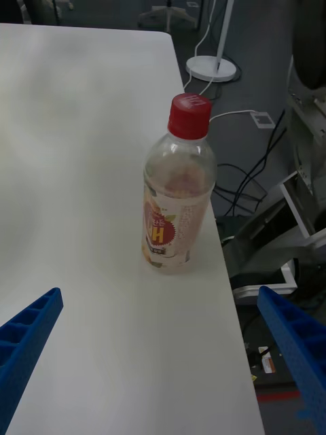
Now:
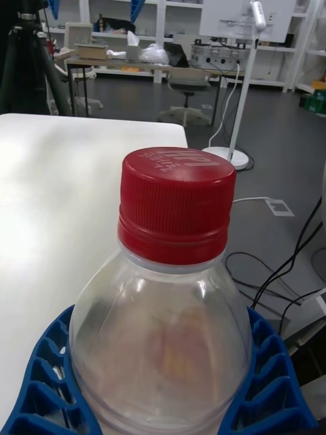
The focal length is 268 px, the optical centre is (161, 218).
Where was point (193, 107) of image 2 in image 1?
[177, 6]
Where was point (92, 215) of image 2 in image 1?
[101, 124]
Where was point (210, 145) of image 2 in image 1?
[196, 53]
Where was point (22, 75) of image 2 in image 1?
out of view
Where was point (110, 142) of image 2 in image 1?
[101, 55]
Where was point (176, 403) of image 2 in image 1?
[185, 181]
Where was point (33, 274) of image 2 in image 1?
[68, 168]
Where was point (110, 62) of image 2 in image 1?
out of view
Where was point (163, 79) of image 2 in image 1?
out of view
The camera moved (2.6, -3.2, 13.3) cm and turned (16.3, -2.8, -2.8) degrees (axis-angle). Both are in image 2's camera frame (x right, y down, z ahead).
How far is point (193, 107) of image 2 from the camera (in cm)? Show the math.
Same point in image 1: (177, 6)
Lens distortion: too large to triangulate
Depth by eye ≈ 411.2 cm
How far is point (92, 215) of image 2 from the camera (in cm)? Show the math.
Same point in image 1: (101, 124)
Lens distortion: small
With the camera's turn undone = (101, 124) rotated by (-16.3, 2.8, 2.8) degrees = (120, 202)
Parallax in x = 120 - 92 = 28 px
Pixels from centre = 120 - 161 = -41 px
Depth = (focal length · move right - pixels from centre · move ahead) / parallax = (268 · 2.6 - (-41) · 13.3) / 28 = (696.8 - (-545.3)) / 28 = 1242.1 / 28 = 44.4 cm
